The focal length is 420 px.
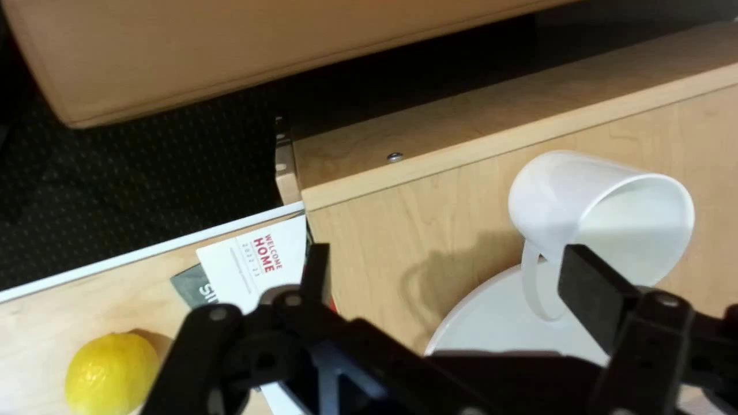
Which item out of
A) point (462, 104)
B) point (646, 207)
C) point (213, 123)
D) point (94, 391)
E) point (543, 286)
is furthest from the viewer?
point (213, 123)

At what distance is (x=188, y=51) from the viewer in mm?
319

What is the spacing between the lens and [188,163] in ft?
3.453

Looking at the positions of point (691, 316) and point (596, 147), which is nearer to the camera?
point (691, 316)

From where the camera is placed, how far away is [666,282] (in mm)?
430

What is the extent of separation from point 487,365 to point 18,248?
1.313m

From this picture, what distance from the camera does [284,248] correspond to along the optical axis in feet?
1.246

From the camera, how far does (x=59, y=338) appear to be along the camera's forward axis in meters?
0.374

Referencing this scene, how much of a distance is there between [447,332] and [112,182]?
96.5cm

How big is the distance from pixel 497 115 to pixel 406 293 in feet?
0.605

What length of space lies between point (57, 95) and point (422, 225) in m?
0.297

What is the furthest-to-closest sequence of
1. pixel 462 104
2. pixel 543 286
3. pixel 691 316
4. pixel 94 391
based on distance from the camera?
pixel 462 104 > pixel 543 286 > pixel 94 391 > pixel 691 316

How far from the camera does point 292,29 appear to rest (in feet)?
1.075

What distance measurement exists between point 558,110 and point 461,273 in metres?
0.165

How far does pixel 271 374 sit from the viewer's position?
115 millimetres

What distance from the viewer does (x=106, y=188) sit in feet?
3.386

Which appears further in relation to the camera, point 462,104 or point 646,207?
point 462,104

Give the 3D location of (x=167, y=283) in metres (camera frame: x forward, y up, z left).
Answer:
(0.374, -0.065, 0.180)

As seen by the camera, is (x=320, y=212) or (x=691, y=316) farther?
(x=320, y=212)

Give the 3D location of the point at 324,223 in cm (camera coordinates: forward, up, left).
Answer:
(34.5, -1.1, 3.8)

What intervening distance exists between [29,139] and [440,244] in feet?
3.408

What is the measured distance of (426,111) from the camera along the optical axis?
47.5cm

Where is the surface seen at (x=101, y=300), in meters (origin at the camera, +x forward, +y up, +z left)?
(0.369, -0.079, 0.235)
